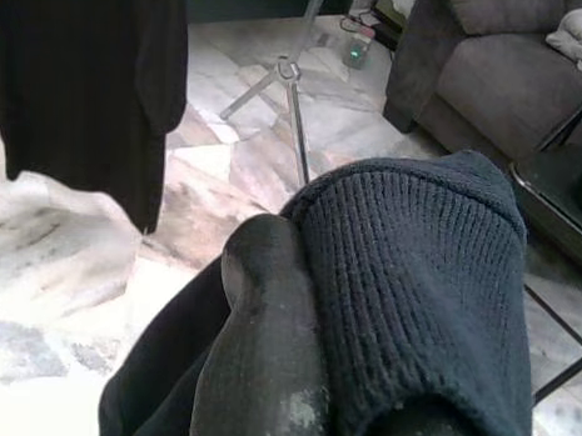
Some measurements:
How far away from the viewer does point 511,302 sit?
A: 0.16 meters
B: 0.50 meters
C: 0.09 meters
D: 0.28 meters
C
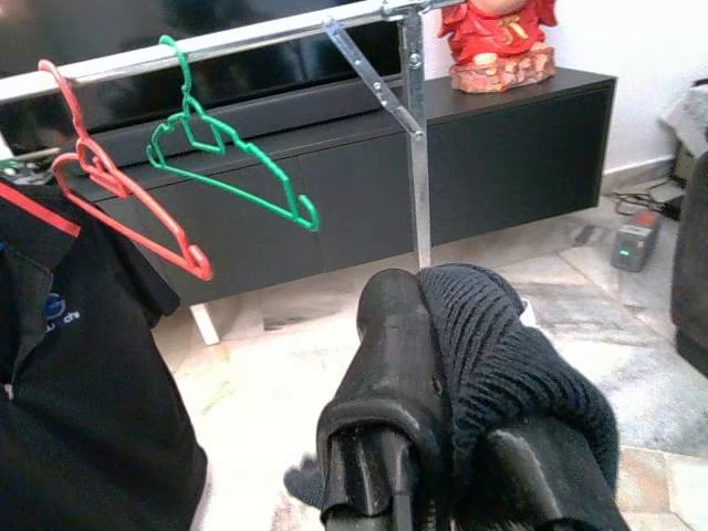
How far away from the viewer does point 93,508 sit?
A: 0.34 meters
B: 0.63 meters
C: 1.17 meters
B
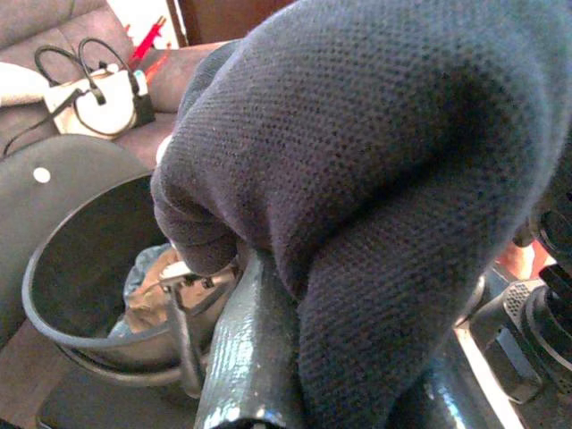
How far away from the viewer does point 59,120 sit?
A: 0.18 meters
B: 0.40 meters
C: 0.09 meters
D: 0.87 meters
D
